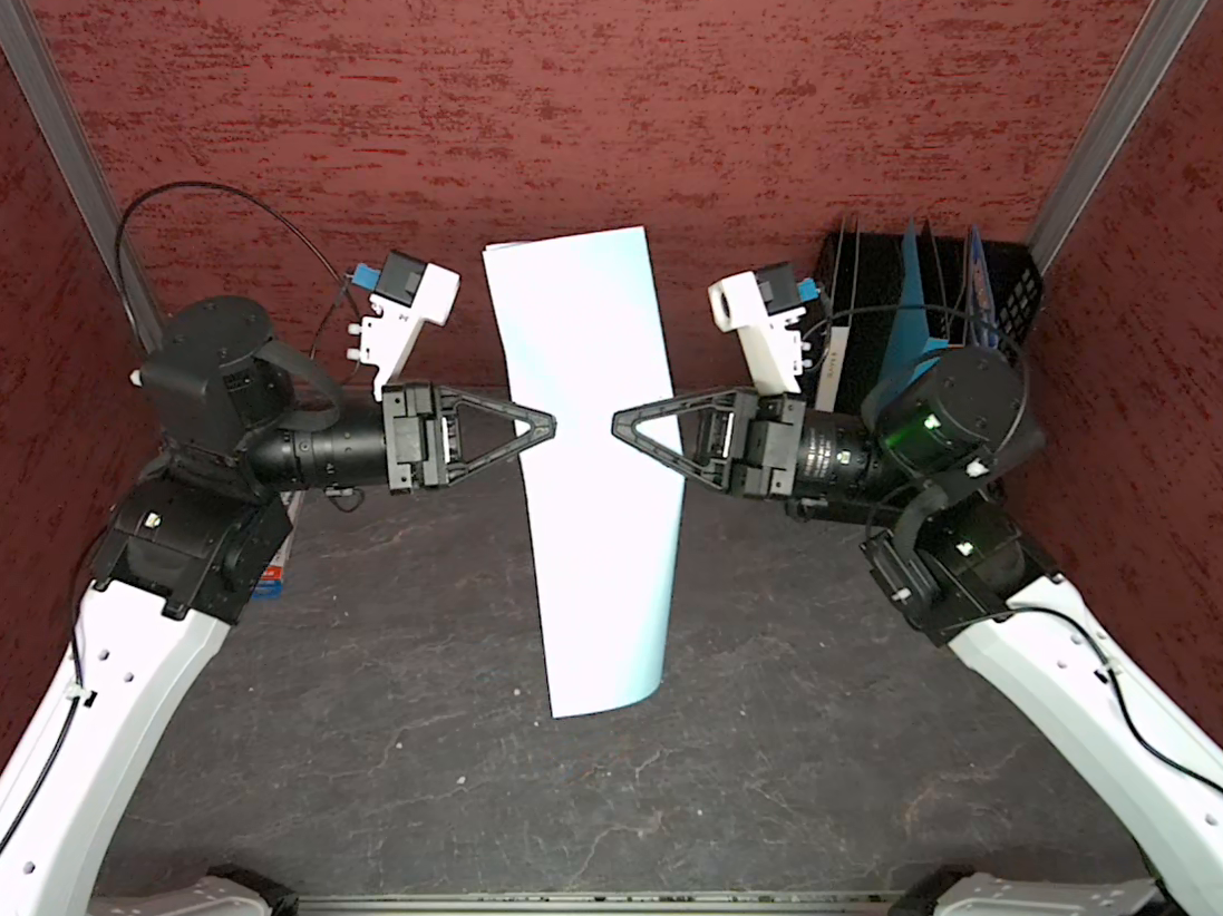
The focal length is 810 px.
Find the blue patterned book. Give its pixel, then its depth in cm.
(981, 303), 91.1 cm
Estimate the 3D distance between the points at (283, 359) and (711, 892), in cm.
68.8
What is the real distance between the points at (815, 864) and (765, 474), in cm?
54.7
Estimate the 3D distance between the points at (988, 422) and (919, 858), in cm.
59.1
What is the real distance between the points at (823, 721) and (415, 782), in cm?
45.9
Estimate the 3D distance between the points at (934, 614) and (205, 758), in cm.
75.1
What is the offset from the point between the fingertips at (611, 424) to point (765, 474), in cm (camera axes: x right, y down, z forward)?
8.6, 3.1, -3.8
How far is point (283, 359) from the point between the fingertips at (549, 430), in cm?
17.2
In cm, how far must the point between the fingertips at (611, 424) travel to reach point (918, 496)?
18.5
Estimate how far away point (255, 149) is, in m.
0.96
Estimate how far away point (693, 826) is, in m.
0.84
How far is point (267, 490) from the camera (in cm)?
46.2
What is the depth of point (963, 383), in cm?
44.0
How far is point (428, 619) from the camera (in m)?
0.99
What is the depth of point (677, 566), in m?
0.53
